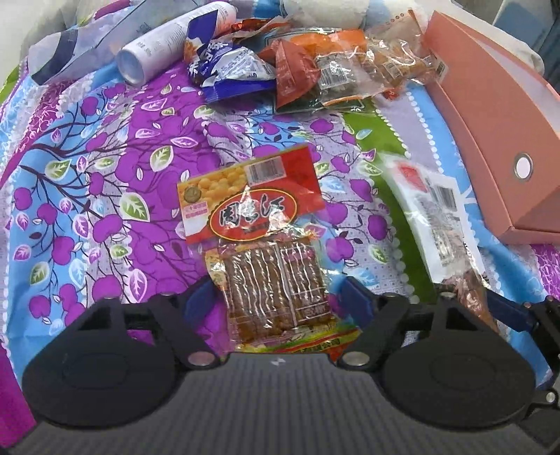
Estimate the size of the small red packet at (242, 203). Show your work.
Physical size ≈ 9.3 cm
Edges: (183, 221), (317, 181)
Size in the image = sqrt((317 - 183)^2 + (221 - 181)^2) = 140 px
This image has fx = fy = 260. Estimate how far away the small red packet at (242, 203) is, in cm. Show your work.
Depth = focal length * physical size / size in the image = 260 * 9.3 / 140 = 17.3 cm
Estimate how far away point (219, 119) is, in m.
0.212
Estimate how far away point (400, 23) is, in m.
0.248
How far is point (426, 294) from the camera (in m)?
0.160
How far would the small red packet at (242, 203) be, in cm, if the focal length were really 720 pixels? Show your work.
Depth = focal length * physical size / size in the image = 720 * 9.3 / 140 = 47.8 cm
